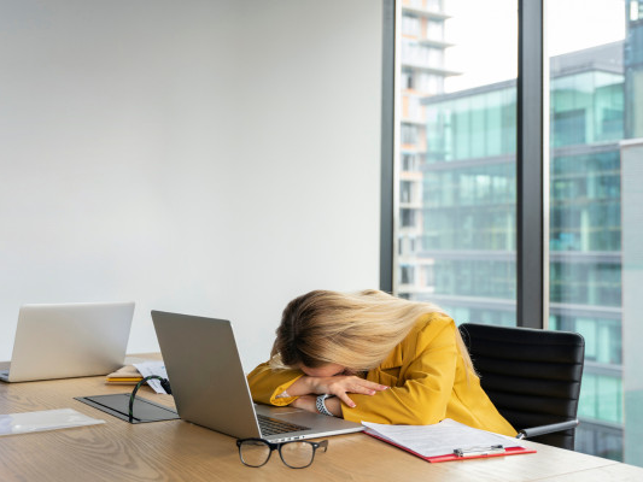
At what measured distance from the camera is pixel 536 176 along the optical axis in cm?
331

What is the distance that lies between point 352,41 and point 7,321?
266 centimetres

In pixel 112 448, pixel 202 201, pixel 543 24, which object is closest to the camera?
pixel 112 448

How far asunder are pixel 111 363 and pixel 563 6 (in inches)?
97.6

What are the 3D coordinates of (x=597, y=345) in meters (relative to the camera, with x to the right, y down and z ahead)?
(1.18, 0.45, 3.05)

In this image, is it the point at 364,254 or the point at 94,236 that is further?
the point at 364,254

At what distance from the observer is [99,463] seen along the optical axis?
4.50 feet

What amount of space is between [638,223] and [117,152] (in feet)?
8.45

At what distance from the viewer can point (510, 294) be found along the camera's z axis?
346 cm

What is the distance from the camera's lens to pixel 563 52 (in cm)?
321

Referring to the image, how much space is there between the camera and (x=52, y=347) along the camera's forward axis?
7.47 feet

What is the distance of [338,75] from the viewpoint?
451cm

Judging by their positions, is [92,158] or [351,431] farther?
[92,158]

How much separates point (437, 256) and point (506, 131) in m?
0.84

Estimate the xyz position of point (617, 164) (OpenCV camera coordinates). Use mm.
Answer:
(1230, -319, 2958)

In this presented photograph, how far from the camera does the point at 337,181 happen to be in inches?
177

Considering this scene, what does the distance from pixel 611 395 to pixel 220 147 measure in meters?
2.44

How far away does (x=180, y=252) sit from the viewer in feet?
13.0

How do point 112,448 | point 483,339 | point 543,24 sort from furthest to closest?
point 543,24
point 483,339
point 112,448

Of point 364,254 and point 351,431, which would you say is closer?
point 351,431

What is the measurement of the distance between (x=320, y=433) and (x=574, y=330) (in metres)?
1.95

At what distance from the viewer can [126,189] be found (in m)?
3.80

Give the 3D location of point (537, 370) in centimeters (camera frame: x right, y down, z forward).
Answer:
(67, 40, 221)
